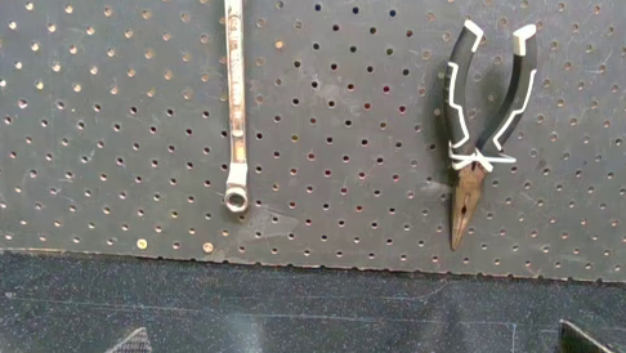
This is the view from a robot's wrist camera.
(1) More than 60 centimeters between the camera and point column 326, row 205?
Solution: nope
(2) How far apart, point to point, are point column 327, row 88 and point column 281, row 177? (Unit: cm) Round it. Leave out the unit.
Solution: 7
(3) How far into the scene is point column 264, row 123, counting from the camera? (Unit: cm) Round it. Leave out the unit.
Solution: 31
(4) How much distance lies between point column 506, row 286 and point column 478, row 85, point to point? (Unit: cm) Round it. Leave out the unit.
Solution: 16
(5) Tell me the distance between the camera and point column 327, row 88. (Unit: cm) Round it. Leave out the unit.
Solution: 30
